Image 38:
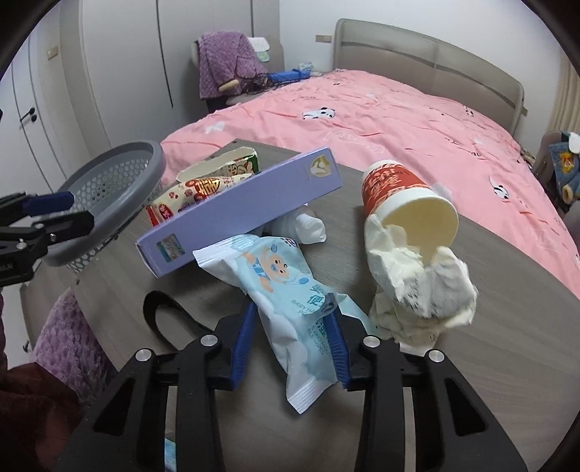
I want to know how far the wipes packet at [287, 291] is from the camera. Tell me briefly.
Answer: Somewhere near 11.9 centimeters.
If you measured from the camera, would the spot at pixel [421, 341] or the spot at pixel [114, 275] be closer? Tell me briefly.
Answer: The spot at pixel [421, 341] is in front.
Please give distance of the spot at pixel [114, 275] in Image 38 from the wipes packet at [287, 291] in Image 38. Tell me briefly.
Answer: It's about 17.2 centimeters.
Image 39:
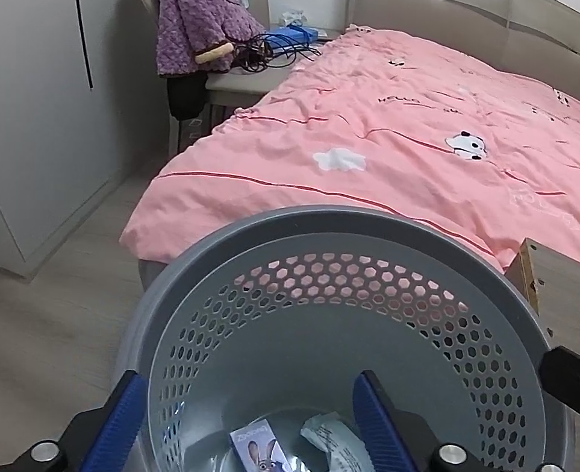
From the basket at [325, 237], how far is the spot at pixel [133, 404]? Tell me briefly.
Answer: Around 19.7 centimeters.
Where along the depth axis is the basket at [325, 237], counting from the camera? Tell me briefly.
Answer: The camera is 27.1 centimeters from the basket at [325, 237].
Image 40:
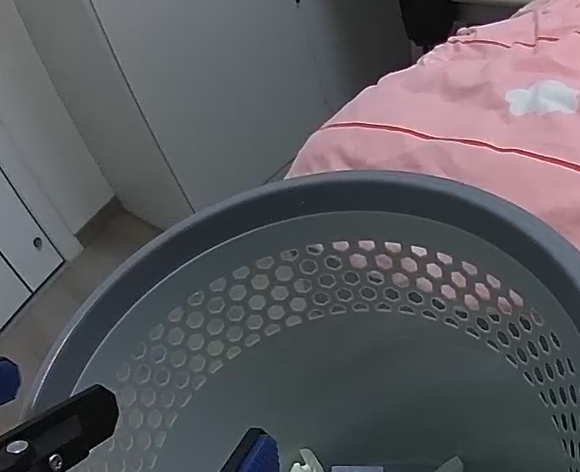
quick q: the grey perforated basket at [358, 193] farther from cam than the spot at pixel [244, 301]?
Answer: no
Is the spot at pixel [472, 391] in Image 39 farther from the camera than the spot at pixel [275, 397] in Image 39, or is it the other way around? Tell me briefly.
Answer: The spot at pixel [275, 397] in Image 39 is further.
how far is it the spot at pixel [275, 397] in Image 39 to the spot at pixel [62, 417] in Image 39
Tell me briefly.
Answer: It comes to 68.4 centimeters.
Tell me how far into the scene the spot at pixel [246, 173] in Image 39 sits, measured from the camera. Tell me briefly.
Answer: Its depth is about 51.9 centimeters.
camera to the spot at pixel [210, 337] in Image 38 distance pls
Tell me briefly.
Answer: 7.6 centimeters or so.
